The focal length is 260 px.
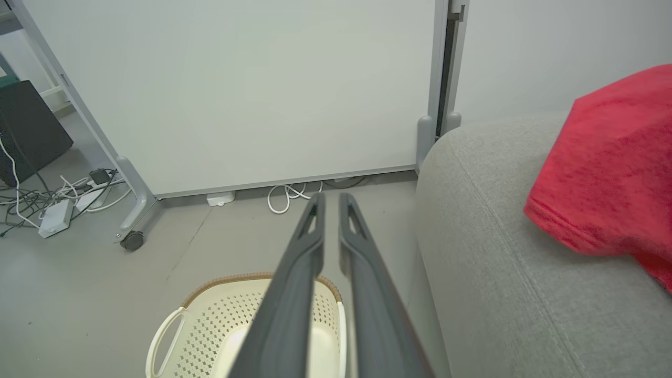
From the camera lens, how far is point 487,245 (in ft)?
0.891

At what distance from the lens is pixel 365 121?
73.7cm

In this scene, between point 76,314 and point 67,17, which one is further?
point 76,314

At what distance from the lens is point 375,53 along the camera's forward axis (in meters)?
0.629

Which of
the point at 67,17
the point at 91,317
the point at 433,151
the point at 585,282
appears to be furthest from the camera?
the point at 91,317

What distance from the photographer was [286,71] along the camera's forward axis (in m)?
0.654

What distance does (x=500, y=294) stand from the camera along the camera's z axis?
23.7cm

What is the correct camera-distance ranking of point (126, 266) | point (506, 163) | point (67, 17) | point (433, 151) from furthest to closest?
point (126, 266) > point (67, 17) > point (433, 151) > point (506, 163)

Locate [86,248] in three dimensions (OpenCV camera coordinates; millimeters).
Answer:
(-853, 211, 846)

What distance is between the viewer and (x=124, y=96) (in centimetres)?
69.0

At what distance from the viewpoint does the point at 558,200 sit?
20.6 centimetres

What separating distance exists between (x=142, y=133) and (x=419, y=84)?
32.28 inches

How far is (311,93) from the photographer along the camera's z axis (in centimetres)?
68.9

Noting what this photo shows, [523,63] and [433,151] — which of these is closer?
[433,151]

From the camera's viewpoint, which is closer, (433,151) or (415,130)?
(433,151)

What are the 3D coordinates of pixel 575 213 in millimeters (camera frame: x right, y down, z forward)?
(191, 21, 194)

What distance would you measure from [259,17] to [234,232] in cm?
60.0

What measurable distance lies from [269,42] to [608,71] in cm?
88.5

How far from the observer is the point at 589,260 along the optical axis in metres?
0.204

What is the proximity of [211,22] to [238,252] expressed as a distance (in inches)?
23.53

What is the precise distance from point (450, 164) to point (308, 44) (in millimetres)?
453

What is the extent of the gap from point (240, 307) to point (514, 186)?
1.725 ft

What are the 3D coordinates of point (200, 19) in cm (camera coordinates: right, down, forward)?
(-31.2, -39.2, 58.2)
